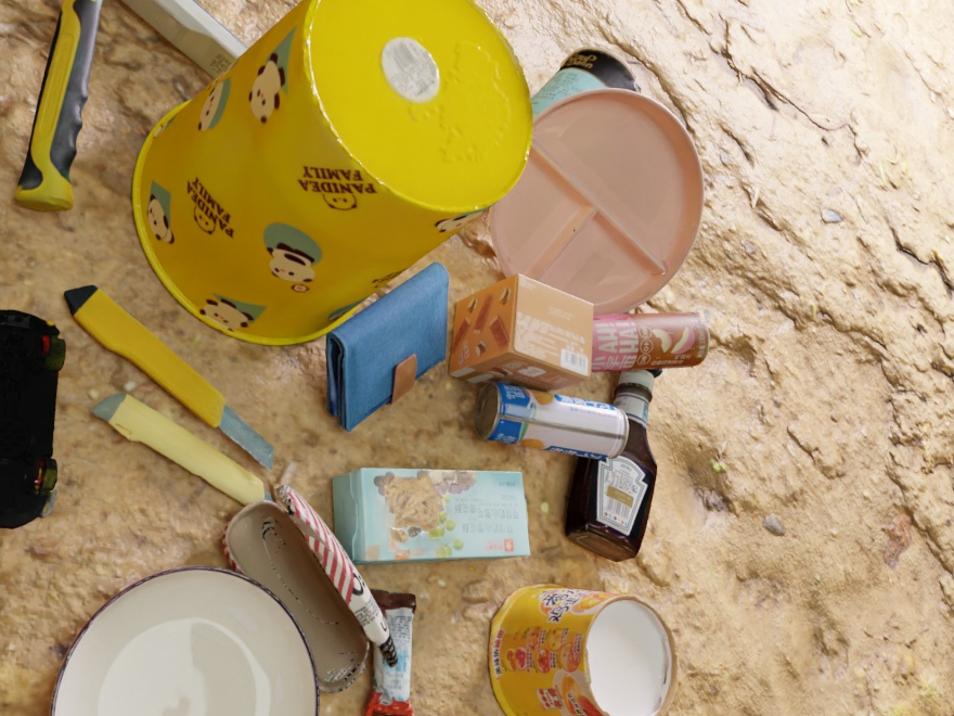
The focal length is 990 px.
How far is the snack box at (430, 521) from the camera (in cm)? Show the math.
Edge pixels: (332, 514), (527, 514)
Physical size across the view ~ 16.5 cm
Size in pixels = 527 - 332 = 195 px
Distance from the camera = focal length * physical size / size in pixels = 990 * 16.5 / 195 = 83.8 cm
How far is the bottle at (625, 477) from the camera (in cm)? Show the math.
Edge pixels: (641, 369), (597, 555)
Physical size across the view ~ 18.9 cm
Size in pixels = sqrt((641 - 597)**2 + (555 - 369)**2) = 191 px
Distance from the camera = focal length * physical size / size in pixels = 990 * 18.9 / 191 = 98.0 cm
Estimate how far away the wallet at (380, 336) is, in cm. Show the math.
Edge pixels: (442, 264), (344, 428)
Physical size across the view ~ 16.2 cm
Size in pixels = sqrt((442 - 344)**2 + (428 - 264)**2) = 191 px
Distance from the camera = focal length * physical size / size in pixels = 990 * 16.2 / 191 = 84.0 cm
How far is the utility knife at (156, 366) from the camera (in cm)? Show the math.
Edge pixels: (66, 290), (272, 463)
Physical size across the view ~ 20.7 cm
Size in pixels = sqrt((272 - 66)**2 + (463 - 290)**2) = 269 px
Distance from the camera = focal length * physical size / size in pixels = 990 * 20.7 / 269 = 76.2 cm
